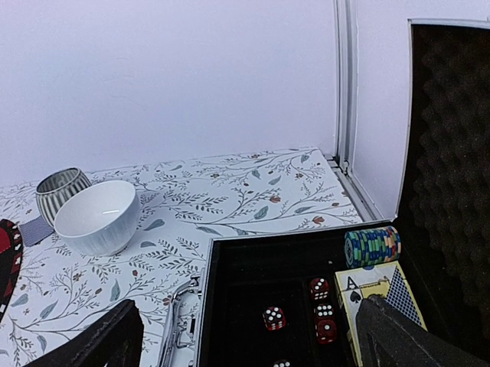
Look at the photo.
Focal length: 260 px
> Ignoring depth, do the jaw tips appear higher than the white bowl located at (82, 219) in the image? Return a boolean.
False
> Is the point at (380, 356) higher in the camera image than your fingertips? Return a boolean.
False
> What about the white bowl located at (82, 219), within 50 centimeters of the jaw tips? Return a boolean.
True
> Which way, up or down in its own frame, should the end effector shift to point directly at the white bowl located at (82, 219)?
Down
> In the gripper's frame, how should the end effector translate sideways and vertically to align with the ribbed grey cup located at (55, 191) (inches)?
Left: 10.8 inches / down: 2.2 inches
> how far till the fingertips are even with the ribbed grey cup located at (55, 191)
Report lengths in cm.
21.0 centimeters
